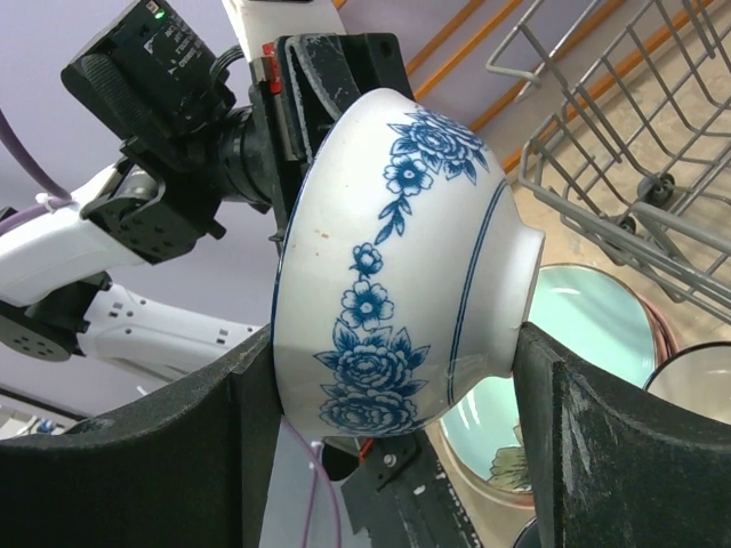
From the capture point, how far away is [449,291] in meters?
0.12

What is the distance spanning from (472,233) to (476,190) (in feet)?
0.04

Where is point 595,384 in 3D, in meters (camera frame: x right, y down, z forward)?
(0.044, 0.021, 0.090)

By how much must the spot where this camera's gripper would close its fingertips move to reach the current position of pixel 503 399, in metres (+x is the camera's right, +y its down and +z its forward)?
(0.109, 0.091, 0.273)

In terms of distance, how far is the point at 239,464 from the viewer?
0.10 m

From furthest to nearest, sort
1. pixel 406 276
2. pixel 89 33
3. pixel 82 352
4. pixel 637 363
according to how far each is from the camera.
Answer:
1. pixel 89 33
2. pixel 82 352
3. pixel 637 363
4. pixel 406 276

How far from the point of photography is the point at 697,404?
266mm

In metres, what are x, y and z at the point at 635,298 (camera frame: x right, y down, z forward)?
(0.205, 0.019, 0.360)

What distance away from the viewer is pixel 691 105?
1.597 ft

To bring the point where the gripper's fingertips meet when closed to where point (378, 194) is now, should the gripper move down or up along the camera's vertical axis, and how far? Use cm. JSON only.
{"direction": "up", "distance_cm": 3.7}

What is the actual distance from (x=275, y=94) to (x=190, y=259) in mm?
620

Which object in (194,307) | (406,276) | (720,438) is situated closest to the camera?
(720,438)

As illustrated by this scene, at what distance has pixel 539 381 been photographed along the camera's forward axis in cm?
11.1

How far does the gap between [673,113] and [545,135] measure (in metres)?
0.16

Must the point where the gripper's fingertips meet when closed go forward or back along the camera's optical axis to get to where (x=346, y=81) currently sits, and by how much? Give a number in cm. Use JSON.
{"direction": "forward", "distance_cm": 6.5}

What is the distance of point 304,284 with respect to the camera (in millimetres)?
118

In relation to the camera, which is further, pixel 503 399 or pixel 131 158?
pixel 503 399

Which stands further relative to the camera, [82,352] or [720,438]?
[82,352]

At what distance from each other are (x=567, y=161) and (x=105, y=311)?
0.53m

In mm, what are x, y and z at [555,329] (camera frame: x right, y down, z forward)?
(165, 48, 417)

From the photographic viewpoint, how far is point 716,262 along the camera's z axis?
371mm

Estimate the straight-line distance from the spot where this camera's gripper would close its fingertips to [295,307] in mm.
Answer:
41

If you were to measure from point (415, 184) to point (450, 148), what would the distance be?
1.9cm

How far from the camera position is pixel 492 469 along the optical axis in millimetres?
383

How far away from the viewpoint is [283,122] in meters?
0.22

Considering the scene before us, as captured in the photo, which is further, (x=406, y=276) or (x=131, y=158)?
(x=131, y=158)

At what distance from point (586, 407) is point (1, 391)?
3.922ft
